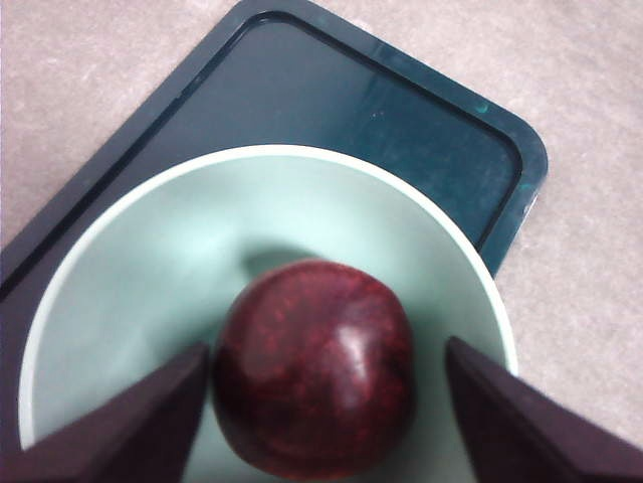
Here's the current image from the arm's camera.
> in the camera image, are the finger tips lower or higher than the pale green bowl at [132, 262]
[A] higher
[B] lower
B
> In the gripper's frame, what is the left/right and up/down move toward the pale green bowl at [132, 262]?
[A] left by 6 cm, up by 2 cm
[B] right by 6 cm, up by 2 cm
A
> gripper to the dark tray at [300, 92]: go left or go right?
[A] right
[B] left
B
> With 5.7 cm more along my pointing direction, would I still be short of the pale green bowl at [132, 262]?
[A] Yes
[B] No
B
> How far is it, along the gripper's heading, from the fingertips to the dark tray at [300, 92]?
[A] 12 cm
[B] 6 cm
A
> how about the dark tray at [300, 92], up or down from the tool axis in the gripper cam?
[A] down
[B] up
B
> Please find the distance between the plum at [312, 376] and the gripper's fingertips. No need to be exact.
2 cm
